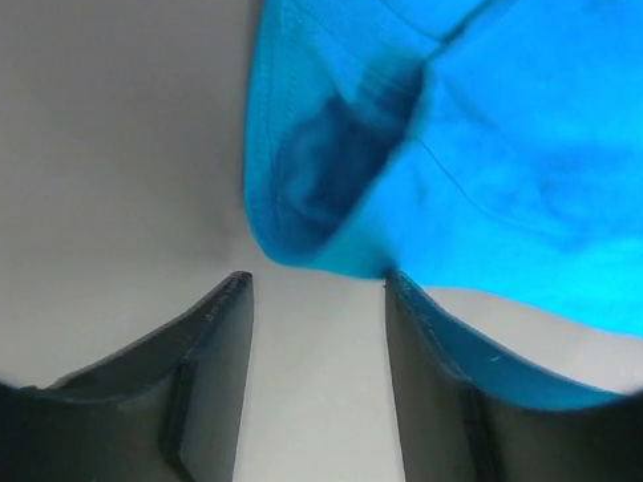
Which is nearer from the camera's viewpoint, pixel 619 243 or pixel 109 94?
pixel 109 94

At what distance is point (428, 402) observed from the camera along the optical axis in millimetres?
92

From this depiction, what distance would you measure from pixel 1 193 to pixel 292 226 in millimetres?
76

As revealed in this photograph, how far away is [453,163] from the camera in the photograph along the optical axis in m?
0.143

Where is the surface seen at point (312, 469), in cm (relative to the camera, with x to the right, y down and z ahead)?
(-0.4, 9.6, 22.2)

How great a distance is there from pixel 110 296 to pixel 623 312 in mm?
187

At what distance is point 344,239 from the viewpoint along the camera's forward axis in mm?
144

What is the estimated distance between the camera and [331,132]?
5.62 inches

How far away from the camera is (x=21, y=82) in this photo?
11.6 centimetres

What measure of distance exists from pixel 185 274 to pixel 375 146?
0.221 feet

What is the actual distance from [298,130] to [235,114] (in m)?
0.017

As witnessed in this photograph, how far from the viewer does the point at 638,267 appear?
18.9 cm

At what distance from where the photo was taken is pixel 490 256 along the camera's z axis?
6.40 inches

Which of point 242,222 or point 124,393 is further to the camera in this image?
point 242,222

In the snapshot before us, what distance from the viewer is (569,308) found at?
193 mm

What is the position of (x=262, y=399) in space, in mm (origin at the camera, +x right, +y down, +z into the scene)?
(-22, 58, 192)

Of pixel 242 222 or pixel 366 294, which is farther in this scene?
pixel 366 294

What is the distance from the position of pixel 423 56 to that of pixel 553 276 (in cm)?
9.1

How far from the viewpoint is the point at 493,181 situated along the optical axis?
5.93 inches

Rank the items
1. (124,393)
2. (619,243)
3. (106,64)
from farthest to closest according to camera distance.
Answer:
1. (619,243)
2. (106,64)
3. (124,393)

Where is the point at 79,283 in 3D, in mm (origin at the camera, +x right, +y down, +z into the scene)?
(-69, 12, 146)

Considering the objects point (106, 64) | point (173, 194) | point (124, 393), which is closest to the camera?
point (124, 393)
